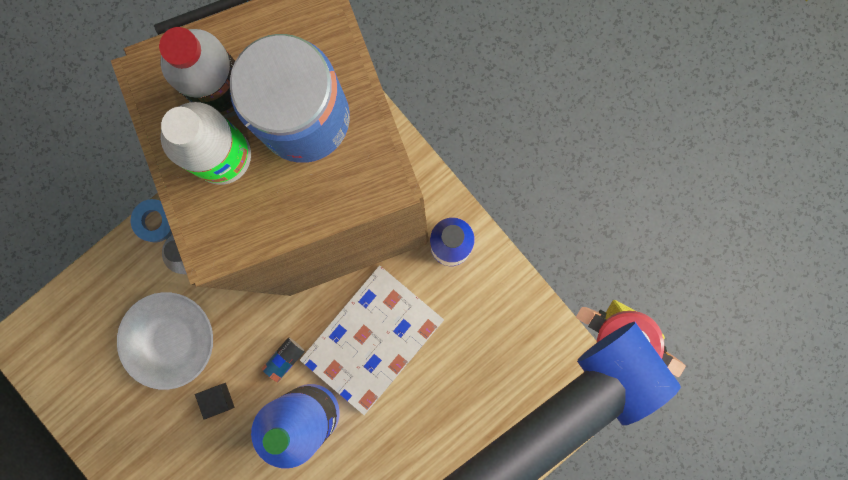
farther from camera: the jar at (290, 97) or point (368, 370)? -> point (368, 370)
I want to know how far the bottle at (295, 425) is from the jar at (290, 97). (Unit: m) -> 0.53 metres
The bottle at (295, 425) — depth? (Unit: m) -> 1.16 metres
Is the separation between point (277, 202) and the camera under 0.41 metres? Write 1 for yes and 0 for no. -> 0
